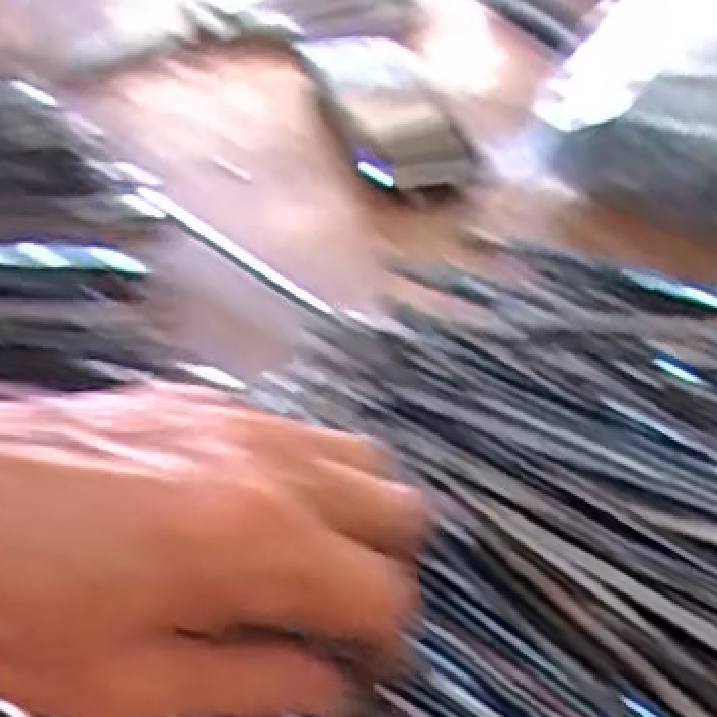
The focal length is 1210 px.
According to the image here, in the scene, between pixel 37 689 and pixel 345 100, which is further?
pixel 345 100

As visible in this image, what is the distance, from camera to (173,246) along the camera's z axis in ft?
1.59

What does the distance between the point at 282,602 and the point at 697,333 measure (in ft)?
0.74

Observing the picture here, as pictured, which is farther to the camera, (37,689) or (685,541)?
(685,541)

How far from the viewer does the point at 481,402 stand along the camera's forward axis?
353mm

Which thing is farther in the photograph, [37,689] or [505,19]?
[505,19]

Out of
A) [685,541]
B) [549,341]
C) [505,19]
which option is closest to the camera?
[685,541]

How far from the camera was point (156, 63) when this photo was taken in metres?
0.59

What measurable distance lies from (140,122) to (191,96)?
0.084 feet

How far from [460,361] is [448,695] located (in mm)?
103

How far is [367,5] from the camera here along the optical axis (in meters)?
0.69

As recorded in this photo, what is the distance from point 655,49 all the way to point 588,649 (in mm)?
338

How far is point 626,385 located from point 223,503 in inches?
7.18

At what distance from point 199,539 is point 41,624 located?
3.3cm

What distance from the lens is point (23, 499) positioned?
242 millimetres

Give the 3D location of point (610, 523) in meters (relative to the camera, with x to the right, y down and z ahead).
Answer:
(0.069, 0.045, 0.323)

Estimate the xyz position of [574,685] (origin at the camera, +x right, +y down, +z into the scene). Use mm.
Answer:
(56, 85, 304)

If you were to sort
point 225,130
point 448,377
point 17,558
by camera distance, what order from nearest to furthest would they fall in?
point 17,558
point 448,377
point 225,130

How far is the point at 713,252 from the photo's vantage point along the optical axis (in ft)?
1.66

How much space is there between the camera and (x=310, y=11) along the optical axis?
667 mm

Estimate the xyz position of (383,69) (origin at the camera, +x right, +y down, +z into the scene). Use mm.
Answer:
(14, -140, 609)

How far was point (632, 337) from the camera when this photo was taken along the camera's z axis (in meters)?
0.41

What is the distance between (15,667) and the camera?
244 millimetres
